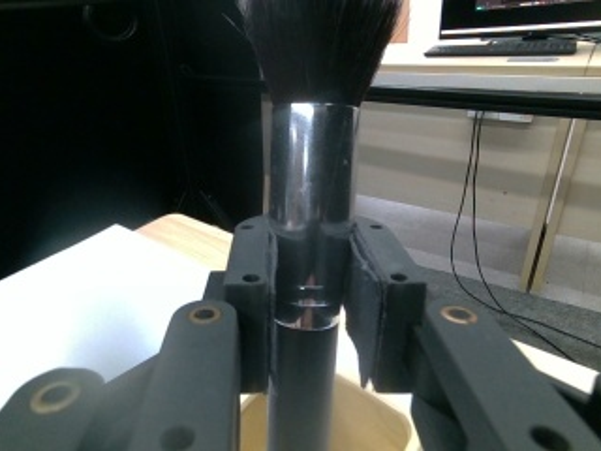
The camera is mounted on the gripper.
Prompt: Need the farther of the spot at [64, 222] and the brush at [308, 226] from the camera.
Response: The spot at [64, 222]

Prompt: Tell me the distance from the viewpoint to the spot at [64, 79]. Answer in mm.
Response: 1074 millimeters

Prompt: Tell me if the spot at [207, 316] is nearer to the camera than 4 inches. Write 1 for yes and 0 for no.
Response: 1

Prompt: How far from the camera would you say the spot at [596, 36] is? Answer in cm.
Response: 138.5 centimeters

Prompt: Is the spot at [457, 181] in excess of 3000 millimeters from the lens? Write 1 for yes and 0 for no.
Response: 0

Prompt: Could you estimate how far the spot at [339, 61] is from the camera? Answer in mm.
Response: 81 millimeters

